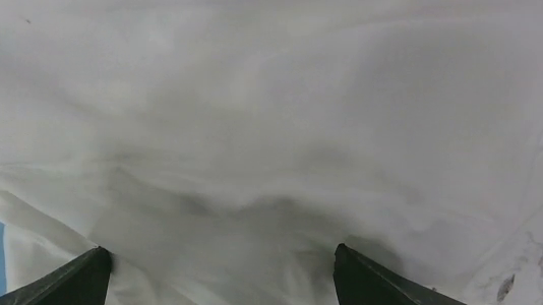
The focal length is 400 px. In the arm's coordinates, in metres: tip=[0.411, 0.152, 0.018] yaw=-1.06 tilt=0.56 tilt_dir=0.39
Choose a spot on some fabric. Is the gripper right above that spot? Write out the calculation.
Fabric: pixel (218, 120)
Going straight down, the gripper lands at: (220, 257)
Offset right in the image ≈ -0.001 m
Offset up in the image ≈ 0.051 m
Image right, in the arm's axes = (cos(yaw), sin(yaw)) = (cos(-1.06), sin(-1.06)) = (0.489, -0.872)
Image up, in the arm's axes = (-sin(yaw), cos(yaw)) = (0.872, 0.489)
Move = offset right × image right + offset up × image up = -0.001 × (0.489, -0.872) + 0.051 × (0.872, 0.489) = (0.044, 0.026) m
Target = tip + move = (0.411, 0.152) + (0.044, 0.026) = (0.455, 0.178) m
Length of the move = √(0.044² + 0.026²) = 0.051 m
Lined up (within 0.02 m)? 0.051 ≥ 0.02, so no
